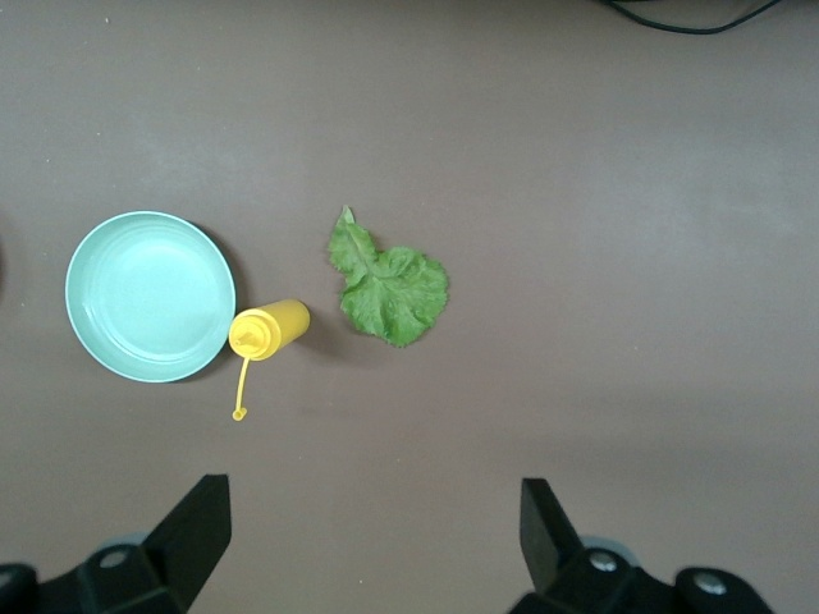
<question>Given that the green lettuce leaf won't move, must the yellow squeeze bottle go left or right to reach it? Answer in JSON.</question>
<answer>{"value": "right"}</answer>
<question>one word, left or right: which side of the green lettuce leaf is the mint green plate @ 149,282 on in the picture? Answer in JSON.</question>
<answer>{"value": "left"}</answer>
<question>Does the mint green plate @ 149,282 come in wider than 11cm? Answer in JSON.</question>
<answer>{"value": true}</answer>
